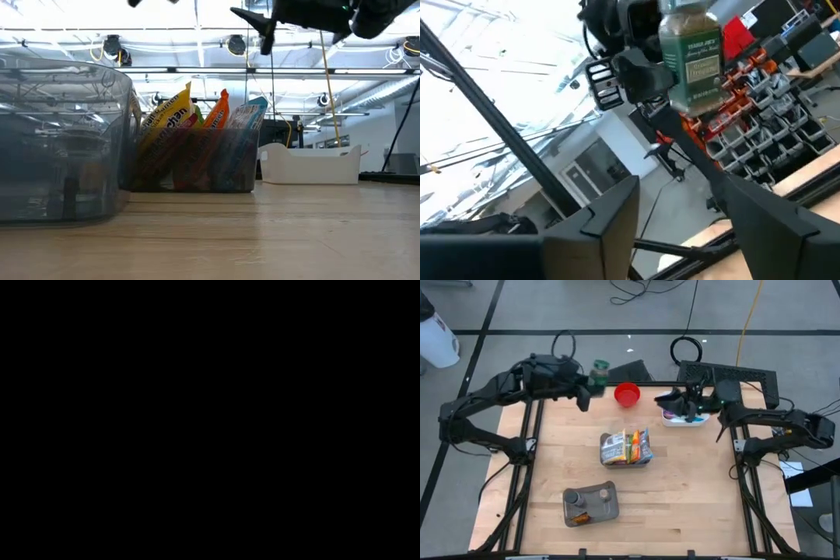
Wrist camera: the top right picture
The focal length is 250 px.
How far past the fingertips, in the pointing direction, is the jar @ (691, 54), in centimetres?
14.1 centimetres
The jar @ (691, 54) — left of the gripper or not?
no
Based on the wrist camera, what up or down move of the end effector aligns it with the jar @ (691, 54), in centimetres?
up: 5.0 centimetres
